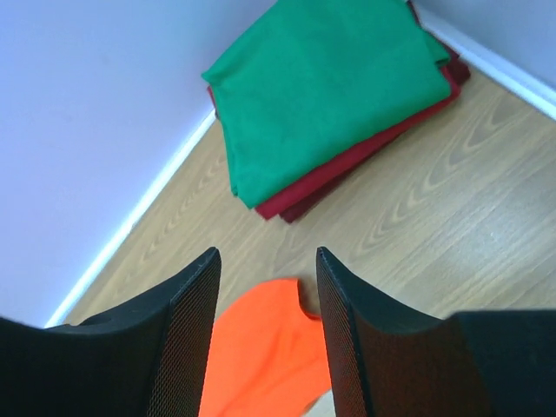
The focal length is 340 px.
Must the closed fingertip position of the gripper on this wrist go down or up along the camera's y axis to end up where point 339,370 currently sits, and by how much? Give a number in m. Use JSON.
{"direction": "down", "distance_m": 0.024}

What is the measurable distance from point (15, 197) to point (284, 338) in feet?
1.333

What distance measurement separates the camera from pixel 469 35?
0.327m

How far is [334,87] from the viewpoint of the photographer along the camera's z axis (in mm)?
324

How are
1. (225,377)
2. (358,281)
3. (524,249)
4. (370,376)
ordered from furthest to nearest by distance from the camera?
(225,377) → (524,249) → (358,281) → (370,376)

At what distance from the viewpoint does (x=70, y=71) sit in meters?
0.381

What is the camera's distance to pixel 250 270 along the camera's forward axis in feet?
1.456

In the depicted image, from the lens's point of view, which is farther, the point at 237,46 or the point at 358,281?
the point at 237,46

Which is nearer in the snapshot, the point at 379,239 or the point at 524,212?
the point at 524,212

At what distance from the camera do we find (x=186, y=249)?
1.680ft

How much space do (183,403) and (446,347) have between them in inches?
3.17

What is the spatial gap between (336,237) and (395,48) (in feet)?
0.651

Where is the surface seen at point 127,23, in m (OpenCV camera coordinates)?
(-0.171, -0.208, 0.376)

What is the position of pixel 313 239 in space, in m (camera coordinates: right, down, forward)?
(0.038, 0.034, 0.401)

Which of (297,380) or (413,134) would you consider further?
(297,380)

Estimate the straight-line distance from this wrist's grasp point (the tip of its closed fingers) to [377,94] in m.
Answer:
0.210

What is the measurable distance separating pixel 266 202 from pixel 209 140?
0.197 metres

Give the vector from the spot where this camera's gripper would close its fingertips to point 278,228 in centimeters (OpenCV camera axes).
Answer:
(0.4, 0.3, 28.0)

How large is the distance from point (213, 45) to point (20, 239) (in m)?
0.409

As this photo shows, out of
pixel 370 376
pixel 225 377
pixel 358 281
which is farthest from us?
pixel 225 377

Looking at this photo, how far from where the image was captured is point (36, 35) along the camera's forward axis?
1.115 ft

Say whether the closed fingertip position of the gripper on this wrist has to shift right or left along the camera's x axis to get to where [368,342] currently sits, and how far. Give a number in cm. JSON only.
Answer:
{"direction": "right", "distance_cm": 2.2}

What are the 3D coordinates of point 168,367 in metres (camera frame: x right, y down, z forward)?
(-0.027, 0.038, 0.082)

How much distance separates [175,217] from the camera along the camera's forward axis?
536 mm

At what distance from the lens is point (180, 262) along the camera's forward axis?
0.515 metres

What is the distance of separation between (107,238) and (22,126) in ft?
0.860

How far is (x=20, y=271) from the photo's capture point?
563 millimetres
